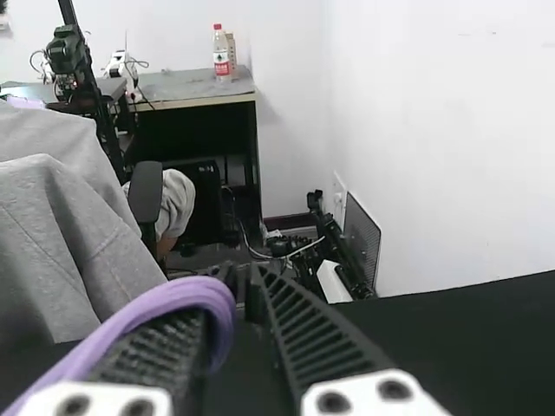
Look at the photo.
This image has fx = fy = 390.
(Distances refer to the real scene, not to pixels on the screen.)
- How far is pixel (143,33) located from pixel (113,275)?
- They're about 60.9 inches apart.
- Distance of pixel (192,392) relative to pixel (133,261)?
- Straight line: 19.7 inches.
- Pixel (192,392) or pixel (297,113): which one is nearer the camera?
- Pixel (192,392), I think.
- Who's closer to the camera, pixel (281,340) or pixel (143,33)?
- Pretty sure it's pixel (281,340).
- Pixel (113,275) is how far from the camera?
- Roughly 20.5 inches.
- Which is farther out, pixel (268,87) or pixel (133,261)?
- Pixel (268,87) is further.
